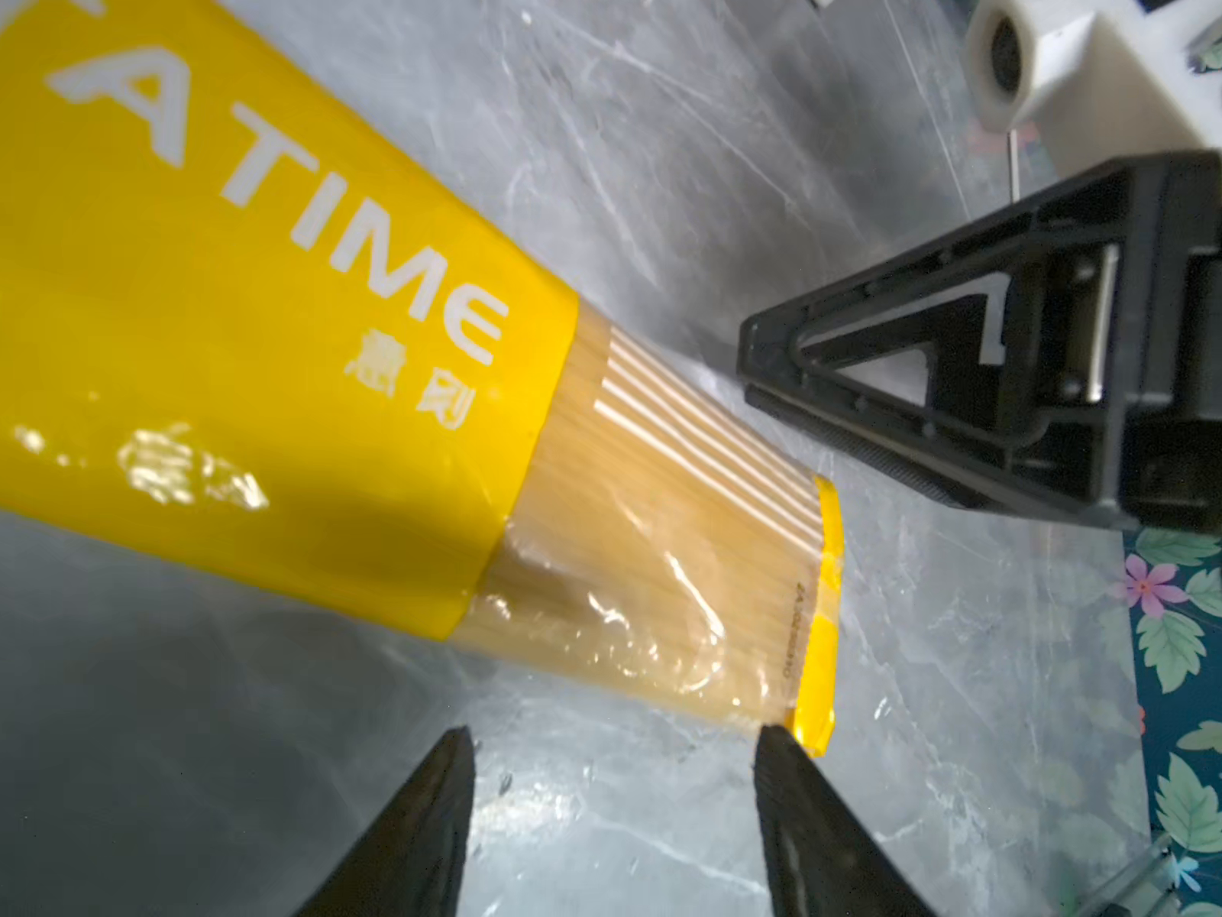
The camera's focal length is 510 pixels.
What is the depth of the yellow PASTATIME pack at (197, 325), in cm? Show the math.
Physical span ~ 8.1 cm
Edges: (131, 546), (278, 57)
Apparent span = sqrt((278 - 131)**2 + (546 - 57)**2) = 511 px
Distance = focal length * physical span / apparent span = 510 * 8.1 / 511 = 8.1 cm
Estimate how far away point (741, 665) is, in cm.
14.0
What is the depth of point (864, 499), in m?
0.233
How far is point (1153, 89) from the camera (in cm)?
11.6
